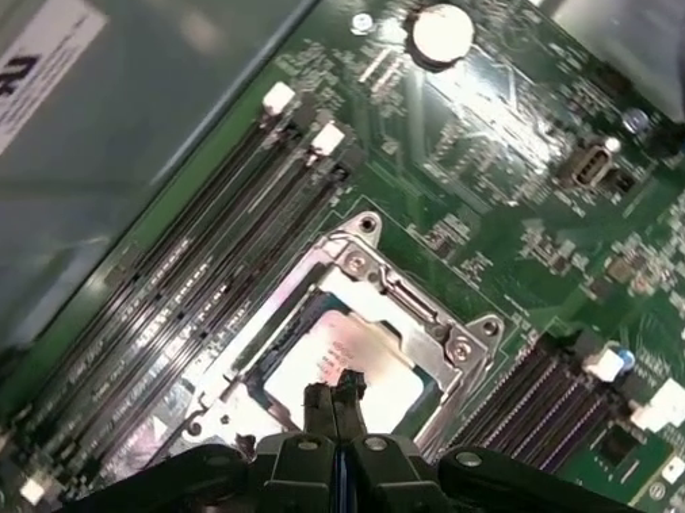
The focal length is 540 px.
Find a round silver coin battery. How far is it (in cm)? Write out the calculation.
Position in the image: (443, 29)
Edges: (414, 49), (469, 19)
Span in pixels = sqrt((469 - 414)^2 + (49 - 19)^2) = 63 px
Physical span: about 2.1 cm
Depth = focal length * physical span / span in pixels = 540 * 2.1 / 63 = 18.0 cm
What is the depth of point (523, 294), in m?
0.187
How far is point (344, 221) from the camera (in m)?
0.187
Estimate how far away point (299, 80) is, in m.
0.188
